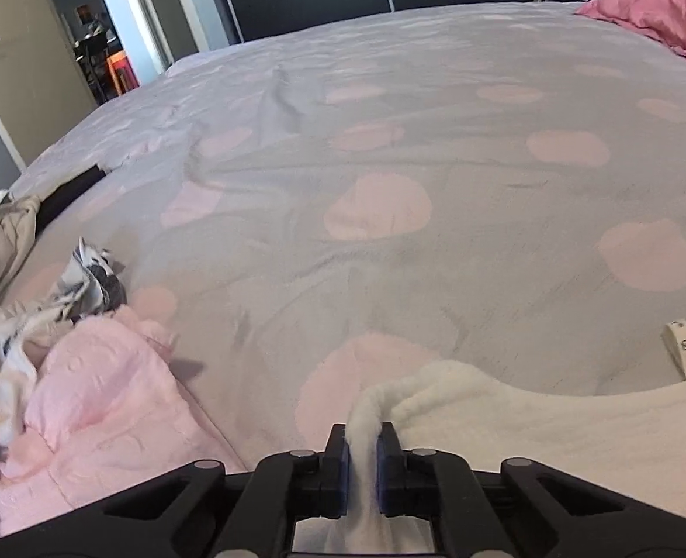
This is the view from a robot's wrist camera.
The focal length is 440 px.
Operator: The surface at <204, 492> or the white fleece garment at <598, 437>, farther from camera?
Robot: white fleece garment at <598, 437>
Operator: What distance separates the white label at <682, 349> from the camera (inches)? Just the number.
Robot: 6.2
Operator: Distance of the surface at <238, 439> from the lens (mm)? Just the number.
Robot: 184
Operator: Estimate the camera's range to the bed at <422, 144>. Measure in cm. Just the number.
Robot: 35.8
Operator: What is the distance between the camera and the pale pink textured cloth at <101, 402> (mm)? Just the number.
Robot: 175
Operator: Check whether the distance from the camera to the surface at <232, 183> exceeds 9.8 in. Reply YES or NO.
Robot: YES.
